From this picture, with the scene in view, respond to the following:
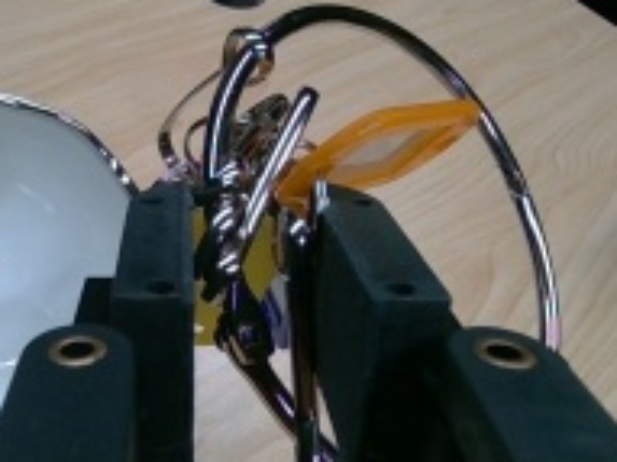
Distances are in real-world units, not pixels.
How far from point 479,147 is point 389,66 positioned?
7.9 centimetres

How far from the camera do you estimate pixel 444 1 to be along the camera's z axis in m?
0.534

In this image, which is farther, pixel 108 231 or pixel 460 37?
pixel 460 37

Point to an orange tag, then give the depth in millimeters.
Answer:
[376, 143], 130 millimeters

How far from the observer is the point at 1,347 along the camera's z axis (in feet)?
0.826

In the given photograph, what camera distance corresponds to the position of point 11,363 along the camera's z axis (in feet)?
0.819

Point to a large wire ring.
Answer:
(518,192)

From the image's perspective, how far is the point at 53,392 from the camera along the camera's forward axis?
2.44 inches

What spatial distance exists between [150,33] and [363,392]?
15.12 inches

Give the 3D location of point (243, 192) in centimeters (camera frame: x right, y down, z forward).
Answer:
(-1.1, -0.6, 11.6)

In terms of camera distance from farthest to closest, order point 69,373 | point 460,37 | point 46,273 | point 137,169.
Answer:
point 460,37 > point 137,169 > point 46,273 > point 69,373

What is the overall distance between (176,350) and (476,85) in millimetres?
433

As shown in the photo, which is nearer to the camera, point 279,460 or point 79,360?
point 79,360

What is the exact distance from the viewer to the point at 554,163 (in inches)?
17.66

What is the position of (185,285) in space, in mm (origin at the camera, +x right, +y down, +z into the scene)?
(-14, 6, 79)

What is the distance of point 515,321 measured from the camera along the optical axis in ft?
1.188

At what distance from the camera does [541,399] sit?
0.069 metres

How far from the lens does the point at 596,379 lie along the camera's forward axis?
35.5 cm

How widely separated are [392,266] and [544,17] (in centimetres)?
52.4
